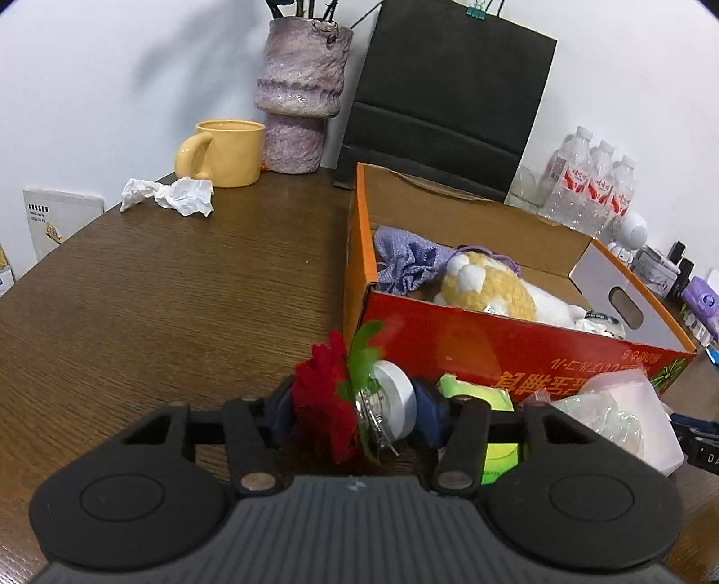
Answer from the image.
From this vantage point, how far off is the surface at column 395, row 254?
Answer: Approx. 0.264 metres.
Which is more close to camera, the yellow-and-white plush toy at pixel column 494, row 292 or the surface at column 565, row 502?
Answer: The surface at column 565, row 502.
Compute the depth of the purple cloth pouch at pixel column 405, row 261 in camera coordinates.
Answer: Approx. 0.250 metres.
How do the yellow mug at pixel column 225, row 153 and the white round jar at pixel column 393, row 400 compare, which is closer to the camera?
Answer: The white round jar.
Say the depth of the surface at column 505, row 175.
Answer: Approx. 0.434 metres.
